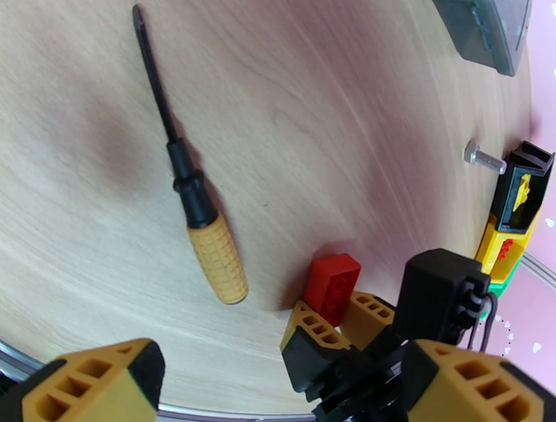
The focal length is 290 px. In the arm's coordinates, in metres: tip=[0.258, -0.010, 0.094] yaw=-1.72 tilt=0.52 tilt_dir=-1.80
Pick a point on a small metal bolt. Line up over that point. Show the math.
Small metal bolt: at (484, 157)
Going straight down, the gripper lands at: (215, 254)
Offset right in the picture ≈ 0.281 m
Offset up in the picture ≈ 0.022 m
Picture right, in the arm's axes = (cos(yaw), sin(yaw)) = (cos(-1.72), sin(-1.72)) = (-0.149, -0.989)
Picture up, in the arm's axes = (-sin(yaw), cos(yaw)) = (0.989, -0.149)
Move = offset right × picture right + offset up × picture up = 0.281 × (-0.149, -0.989) + 0.022 × (0.989, -0.149) = (-0.020, -0.281) m
Target = tip + move = (0.258, -0.010) + (-0.020, -0.281) = (0.238, -0.291) m
Length of the move = √((-0.020)² + (-0.281)²) = 0.282 m
Lined up already (within 0.02 m)? 0.282 ≥ 0.02, so no
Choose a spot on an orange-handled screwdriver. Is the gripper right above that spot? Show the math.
Orange-handled screwdriver: at (208, 236)
Going straight down, the gripper lands at: (215, 254)
Offset right in the picture ≈ -0.001 m
Offset up in the picture ≈ 0.010 m
Picture right, in the arm's axes = (cos(yaw), sin(yaw)) = (cos(-1.72), sin(-1.72)) = (-0.149, -0.989)
Picture up, in the arm's axes = (-sin(yaw), cos(yaw)) = (0.989, -0.149)
Move = offset right × picture right + offset up × picture up = -0.001 × (-0.149, -0.989) + 0.010 × (0.989, -0.149) = (0.010, -0.001) m
Target = tip + move = (0.258, -0.010) + (0.010, -0.001) = (0.268, -0.011) m
Length of the move = √(0.010² + (-0.001)²) = 0.010 m
Lined up (within 0.02 m)? 0.010 < 0.02, so yes
